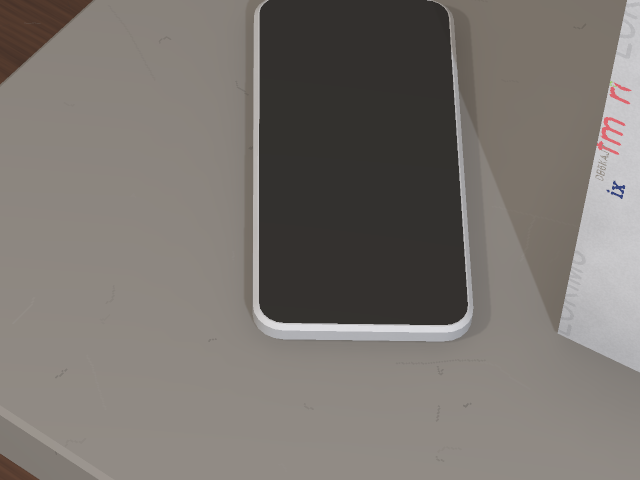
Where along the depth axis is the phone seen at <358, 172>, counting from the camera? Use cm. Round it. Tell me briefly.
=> It's roughly 83 centimetres from the lens.
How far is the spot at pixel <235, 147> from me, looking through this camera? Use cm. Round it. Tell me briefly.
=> 84 centimetres.
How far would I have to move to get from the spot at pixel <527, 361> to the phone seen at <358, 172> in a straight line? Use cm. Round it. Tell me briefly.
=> Straight line: 9 centimetres.
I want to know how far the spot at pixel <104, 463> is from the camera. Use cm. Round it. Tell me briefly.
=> Maybe 76 centimetres.
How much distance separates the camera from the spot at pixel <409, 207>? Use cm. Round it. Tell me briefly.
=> Somewhere near 82 centimetres.
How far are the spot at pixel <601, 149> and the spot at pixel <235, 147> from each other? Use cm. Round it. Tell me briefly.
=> My estimate is 17 centimetres.
